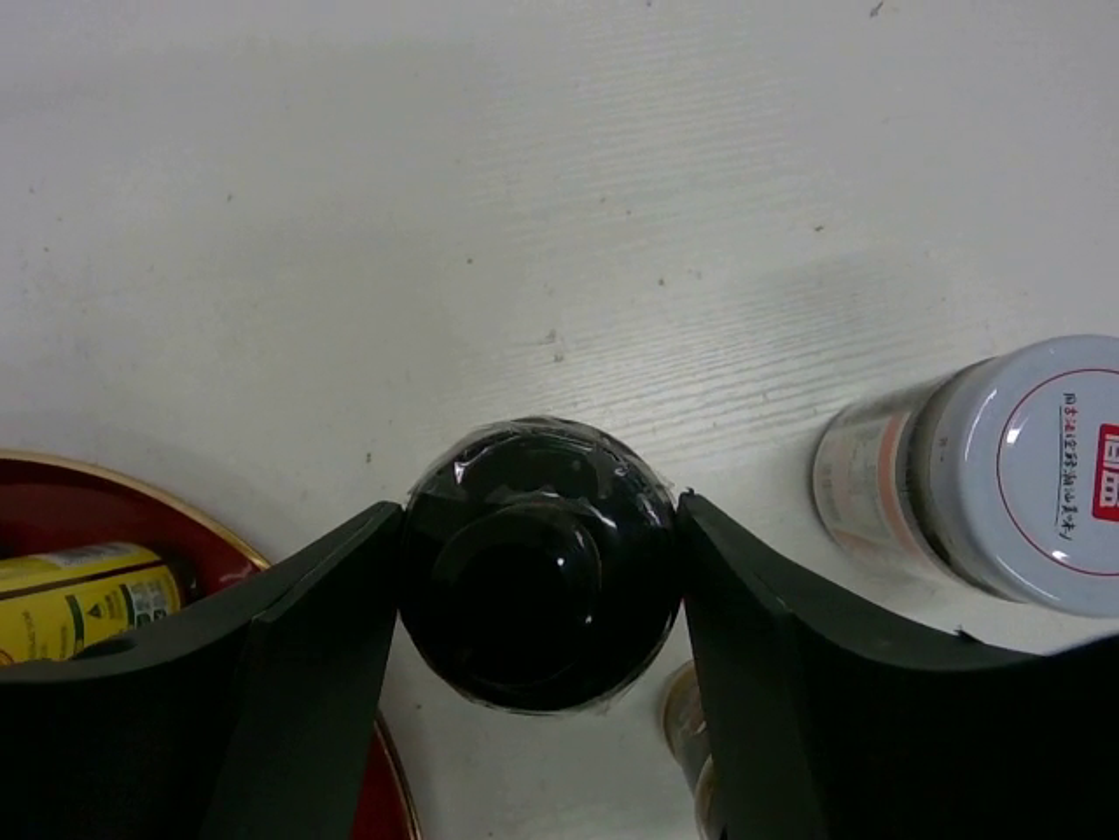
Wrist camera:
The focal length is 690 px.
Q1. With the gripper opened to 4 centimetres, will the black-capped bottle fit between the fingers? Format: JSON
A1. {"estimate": false}

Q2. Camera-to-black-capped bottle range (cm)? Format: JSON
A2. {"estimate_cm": 11.6}

